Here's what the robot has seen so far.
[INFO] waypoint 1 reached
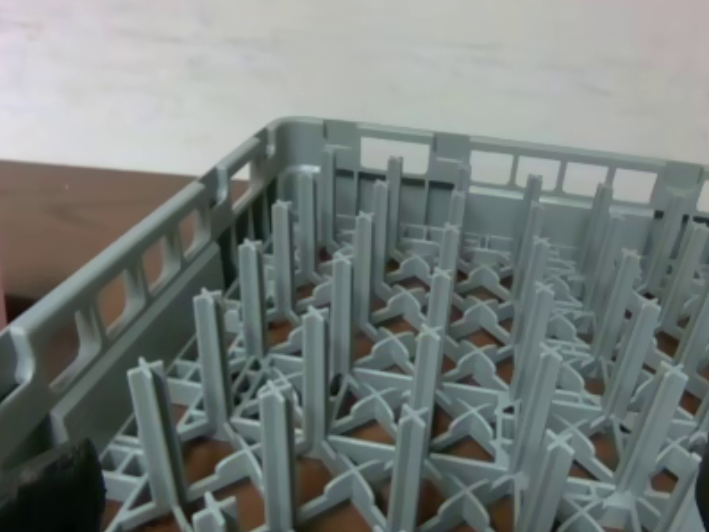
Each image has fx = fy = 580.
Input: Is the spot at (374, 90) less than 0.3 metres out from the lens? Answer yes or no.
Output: No
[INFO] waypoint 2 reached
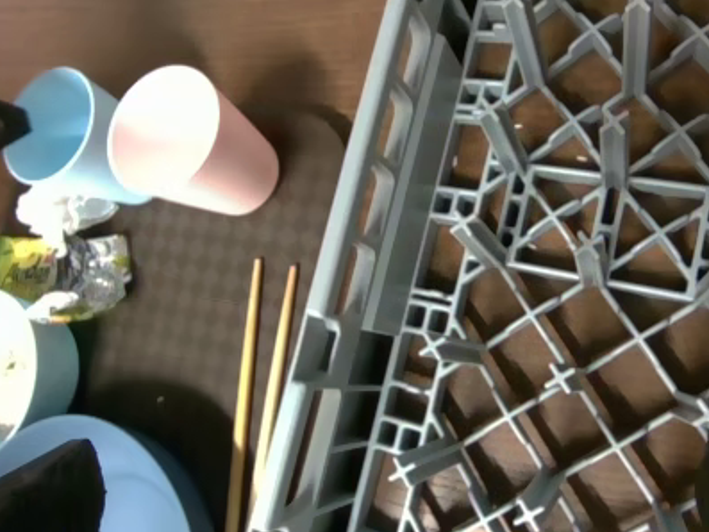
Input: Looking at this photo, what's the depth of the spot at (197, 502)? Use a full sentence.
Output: By my estimate, the spot at (197, 502) is 0.358 metres from the camera.
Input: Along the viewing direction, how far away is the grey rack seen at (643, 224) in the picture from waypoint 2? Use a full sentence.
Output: The distance from the camera to the grey rack seen at (643, 224) in the picture from waypoint 2 is 0.285 metres.
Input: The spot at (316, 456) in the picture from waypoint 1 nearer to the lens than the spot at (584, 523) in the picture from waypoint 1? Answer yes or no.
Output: No
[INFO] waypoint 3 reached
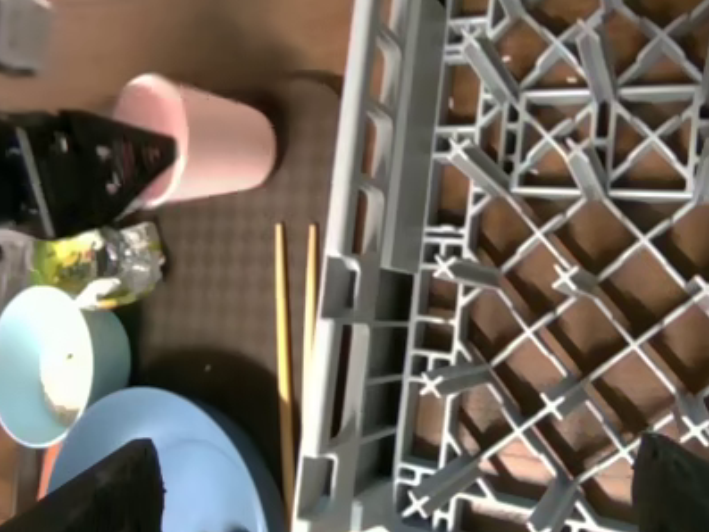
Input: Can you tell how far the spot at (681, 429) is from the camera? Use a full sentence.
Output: The spot at (681, 429) has a depth from the camera of 0.273 metres.
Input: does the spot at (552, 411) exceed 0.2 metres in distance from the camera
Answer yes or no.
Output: Yes
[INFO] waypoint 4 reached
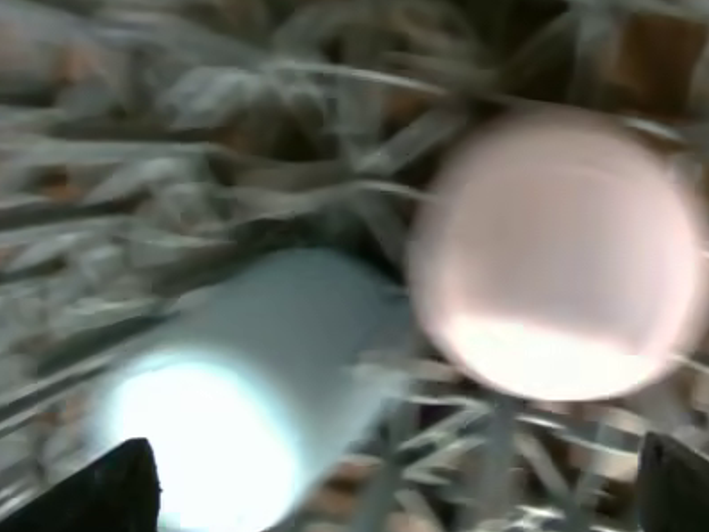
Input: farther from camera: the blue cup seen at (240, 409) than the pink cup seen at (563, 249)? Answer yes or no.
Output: Yes
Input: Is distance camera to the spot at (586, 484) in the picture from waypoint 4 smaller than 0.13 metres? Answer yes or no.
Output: No
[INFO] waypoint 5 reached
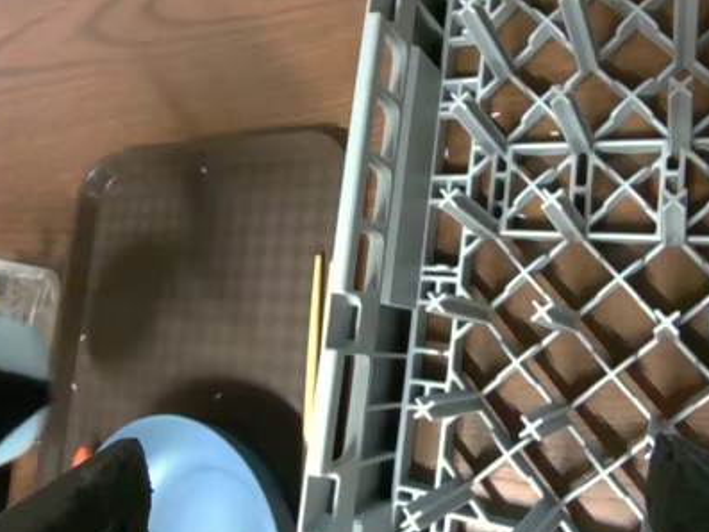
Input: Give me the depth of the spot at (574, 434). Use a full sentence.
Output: The picture puts the spot at (574, 434) at a depth of 0.318 metres.
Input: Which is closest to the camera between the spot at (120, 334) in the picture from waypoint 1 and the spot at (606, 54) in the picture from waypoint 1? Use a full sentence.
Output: Between the spot at (120, 334) in the picture from waypoint 1 and the spot at (606, 54) in the picture from waypoint 1, the one closer to the camera is the spot at (120, 334) in the picture from waypoint 1.
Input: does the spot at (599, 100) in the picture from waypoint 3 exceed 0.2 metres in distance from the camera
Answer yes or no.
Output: Yes
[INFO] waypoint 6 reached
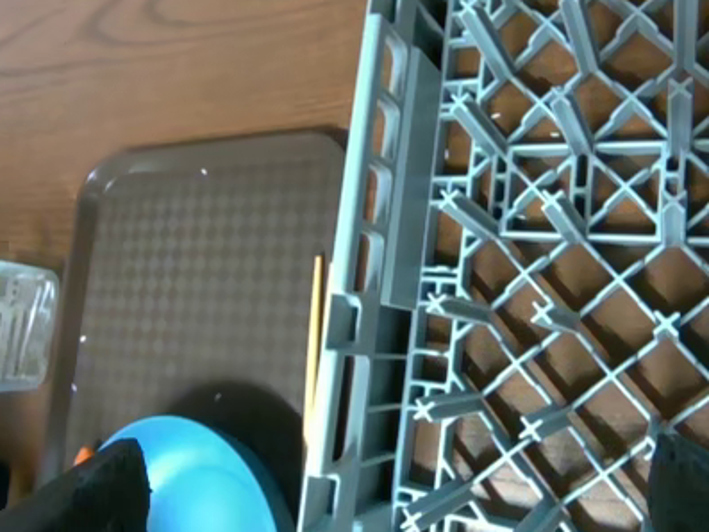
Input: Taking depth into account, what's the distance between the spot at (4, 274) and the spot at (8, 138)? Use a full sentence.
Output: The direct distance between the spot at (4, 274) and the spot at (8, 138) works out to 0.211 metres.
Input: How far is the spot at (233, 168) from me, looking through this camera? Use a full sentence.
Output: From the viewpoint of this photo, the spot at (233, 168) is 0.493 metres away.
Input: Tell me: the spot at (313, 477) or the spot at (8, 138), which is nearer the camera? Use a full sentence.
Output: In the comparison between the spot at (313, 477) and the spot at (8, 138), the closer to the camera is the spot at (313, 477).
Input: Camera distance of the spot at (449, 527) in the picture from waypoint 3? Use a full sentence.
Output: Relative to the camera, the spot at (449, 527) in the picture from waypoint 3 sits at a depth of 0.321 metres.
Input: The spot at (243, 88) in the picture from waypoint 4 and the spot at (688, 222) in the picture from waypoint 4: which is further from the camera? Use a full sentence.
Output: Comparing the spot at (243, 88) in the picture from waypoint 4 with the spot at (688, 222) in the picture from waypoint 4, the object at greater depth is the spot at (243, 88) in the picture from waypoint 4.
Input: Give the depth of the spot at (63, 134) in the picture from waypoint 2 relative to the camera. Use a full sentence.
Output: The distance between the camera and the spot at (63, 134) in the picture from waypoint 2 comes out to 0.403 metres.
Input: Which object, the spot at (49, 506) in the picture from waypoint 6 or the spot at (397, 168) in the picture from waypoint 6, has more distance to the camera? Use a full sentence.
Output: When the spot at (49, 506) in the picture from waypoint 6 and the spot at (397, 168) in the picture from waypoint 6 are compared by camera distance, the farther is the spot at (397, 168) in the picture from waypoint 6.
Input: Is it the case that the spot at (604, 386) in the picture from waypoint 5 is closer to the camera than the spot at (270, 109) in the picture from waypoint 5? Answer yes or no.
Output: Yes
